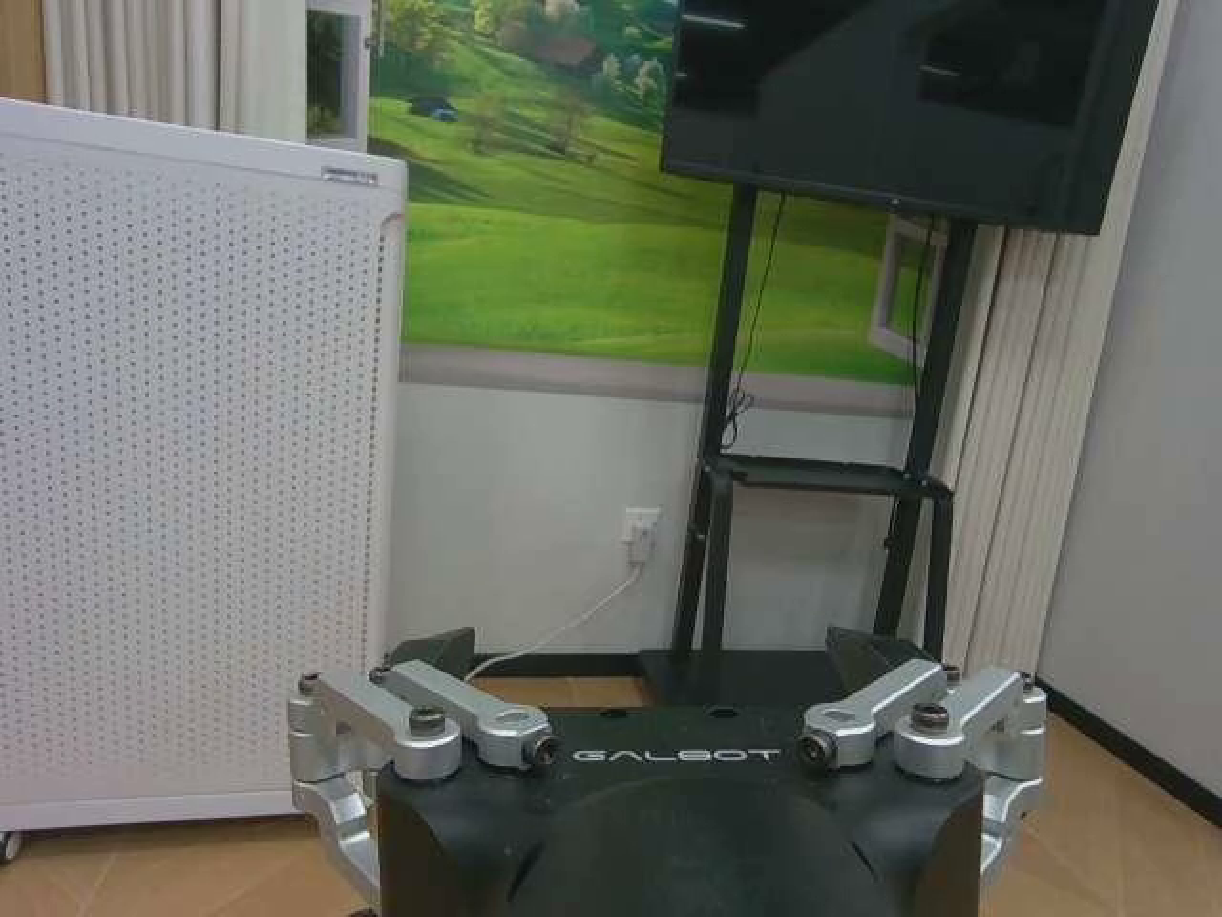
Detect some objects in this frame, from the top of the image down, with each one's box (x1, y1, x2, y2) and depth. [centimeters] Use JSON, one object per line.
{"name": "black flat screen TV", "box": [663, 0, 1157, 233], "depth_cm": 147.5}
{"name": "white curtain", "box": [44, 0, 307, 141], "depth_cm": 125.4}
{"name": "white curtain", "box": [939, 0, 1178, 671], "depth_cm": 174.4}
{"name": "green landscape mural", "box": [369, 0, 911, 384], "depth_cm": 158.6}
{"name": "white perforated panel", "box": [0, 107, 403, 821], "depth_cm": 100.3}
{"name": "black TV stand", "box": [640, 185, 976, 703], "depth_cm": 177.2}
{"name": "white power plug", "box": [621, 508, 661, 565], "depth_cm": 178.1}
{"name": "white wall socket", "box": [621, 508, 661, 543], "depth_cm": 178.7}

